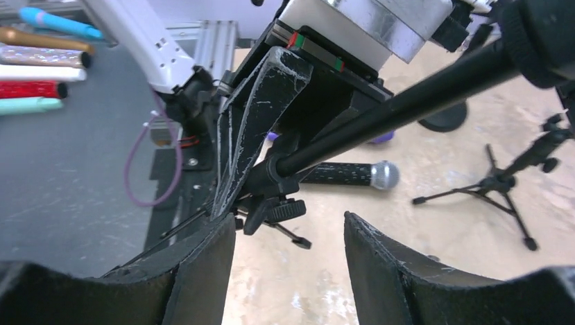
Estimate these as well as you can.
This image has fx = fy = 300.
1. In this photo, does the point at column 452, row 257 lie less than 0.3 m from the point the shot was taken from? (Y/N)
N
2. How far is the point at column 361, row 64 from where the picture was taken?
0.156 m
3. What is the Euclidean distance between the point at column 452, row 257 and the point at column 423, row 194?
0.111 m
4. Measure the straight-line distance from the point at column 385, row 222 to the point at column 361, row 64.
0.396 m
